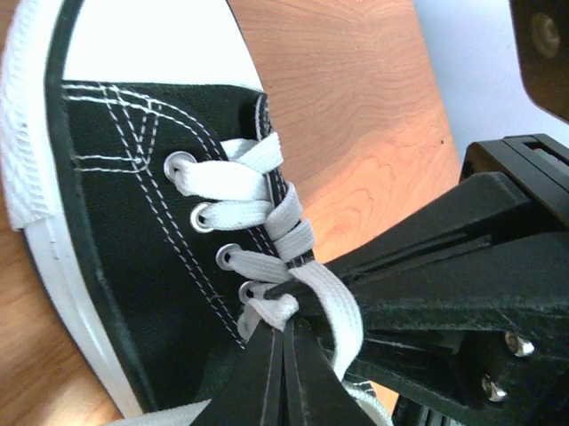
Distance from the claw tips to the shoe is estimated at 5.1 cm.
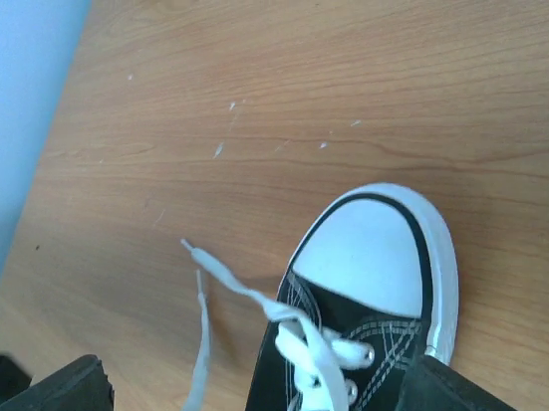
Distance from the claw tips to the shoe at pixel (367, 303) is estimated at 8.6 cm.
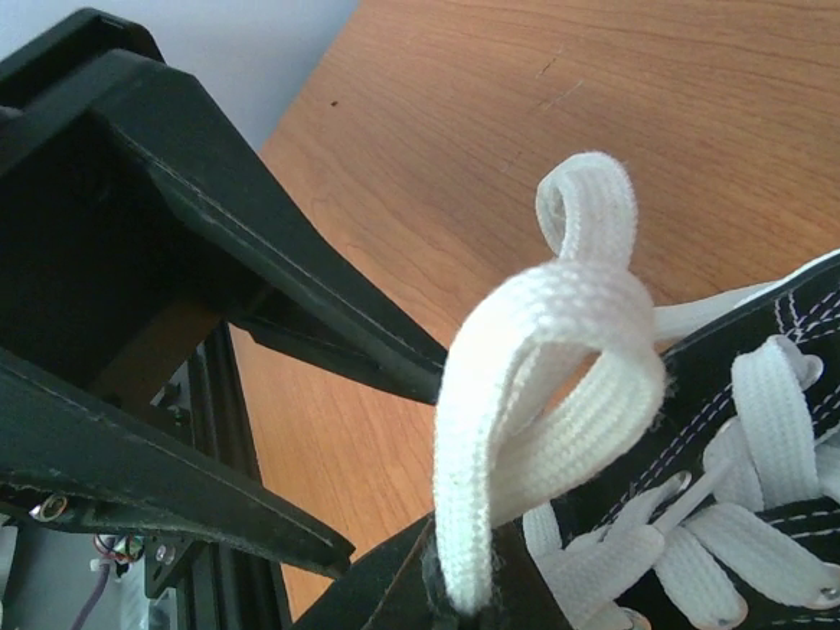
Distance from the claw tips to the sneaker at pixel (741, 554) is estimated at 4.5 cm.
